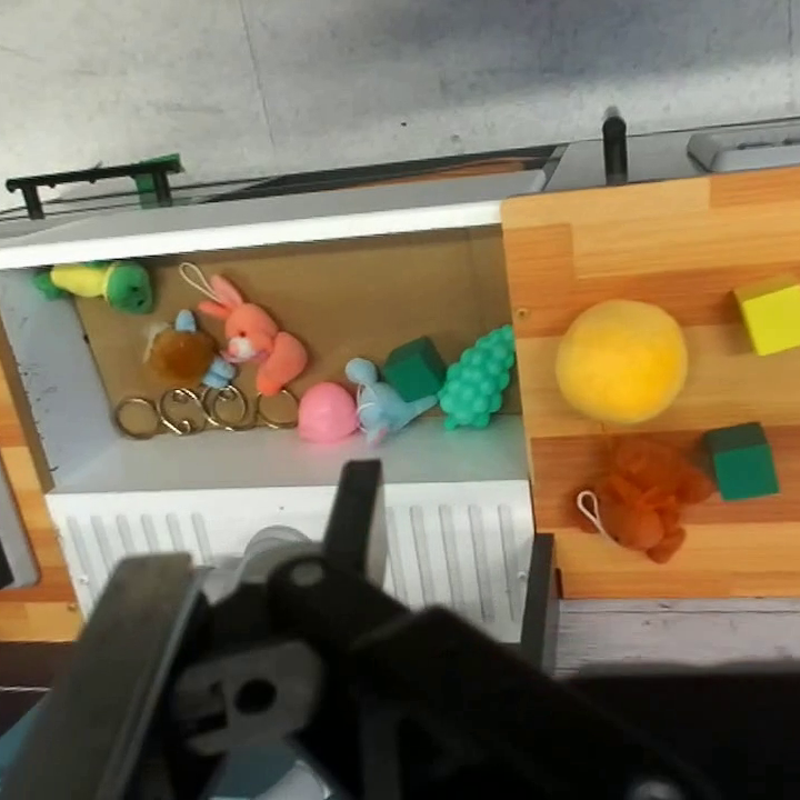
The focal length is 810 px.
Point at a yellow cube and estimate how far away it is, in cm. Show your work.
Pixel: (776, 316)
Endpoints: (766, 280), (784, 351)
Size in the image = √((784 - 766)² + (351 - 280)²) = 73 px
True size ≈ 3.6 cm
Distance = focal length · true size / size in the image = 810 · 3.6 / 73 = 39.9 cm
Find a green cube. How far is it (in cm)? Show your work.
Pixel: (741, 460)
Endpoints: (731, 427), (747, 499)
Size in the image = √((747 - 731)² + (499 - 427)²) = 74 px
True size ≈ 3.9 cm
Distance = focal length · true size / size in the image = 810 · 3.9 / 74 = 42.7 cm
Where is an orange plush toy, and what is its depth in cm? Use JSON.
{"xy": [648, 496], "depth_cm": 43.4}
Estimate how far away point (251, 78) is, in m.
0.974
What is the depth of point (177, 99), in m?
0.998
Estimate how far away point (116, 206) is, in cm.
84.0
